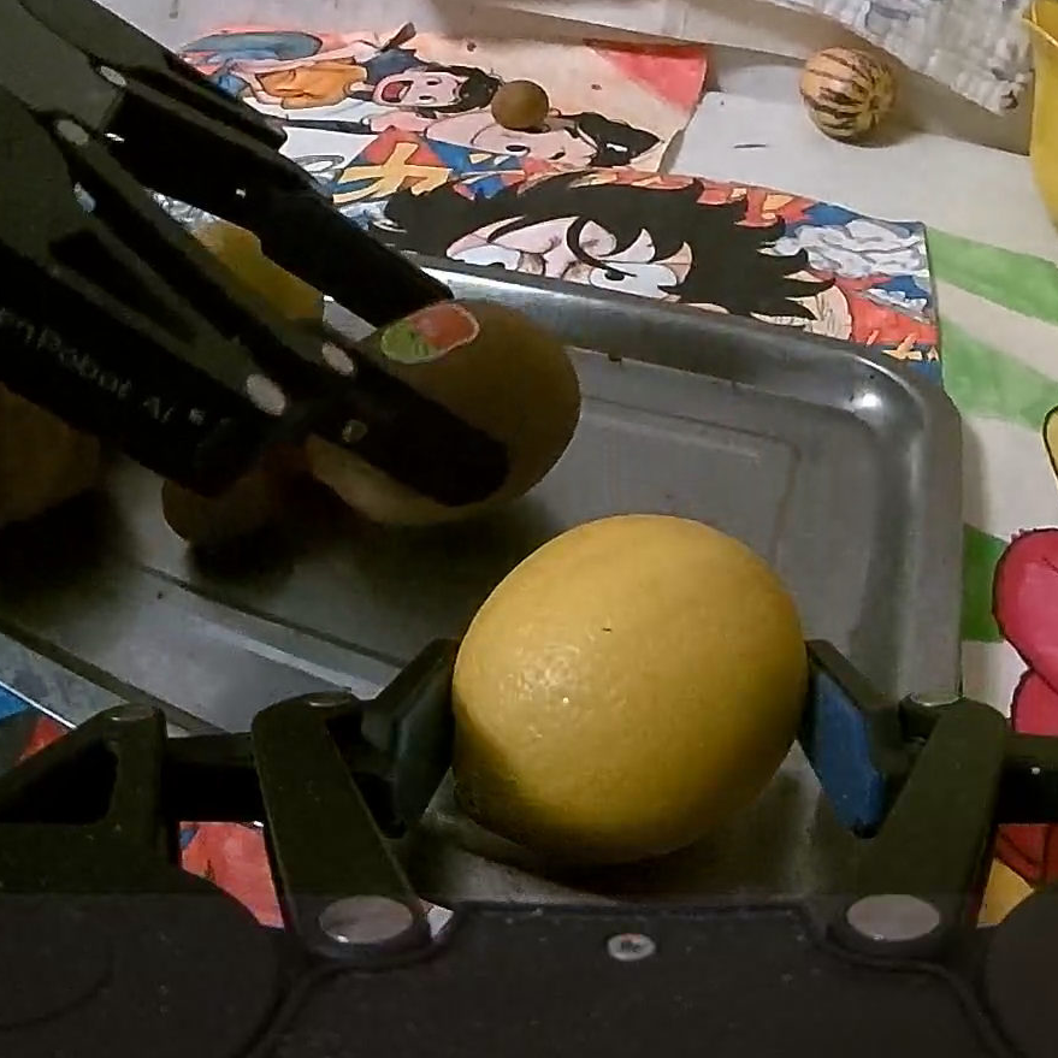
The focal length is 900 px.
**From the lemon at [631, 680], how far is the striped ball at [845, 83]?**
~16.6 inches.

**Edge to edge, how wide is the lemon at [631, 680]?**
~1.9 inches.

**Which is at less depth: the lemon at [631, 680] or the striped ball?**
The lemon.

